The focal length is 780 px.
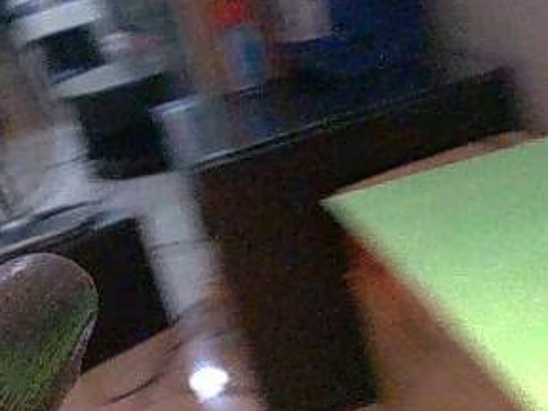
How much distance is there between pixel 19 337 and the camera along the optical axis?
0.080 meters

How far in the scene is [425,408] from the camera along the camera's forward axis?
3.012ft

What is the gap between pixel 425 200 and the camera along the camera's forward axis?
790 millimetres

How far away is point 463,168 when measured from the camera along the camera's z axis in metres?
0.835

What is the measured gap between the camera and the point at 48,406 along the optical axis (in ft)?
0.291

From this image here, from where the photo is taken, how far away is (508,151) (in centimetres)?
84.9

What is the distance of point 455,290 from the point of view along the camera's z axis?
61.8cm

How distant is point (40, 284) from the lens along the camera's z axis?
0.091m
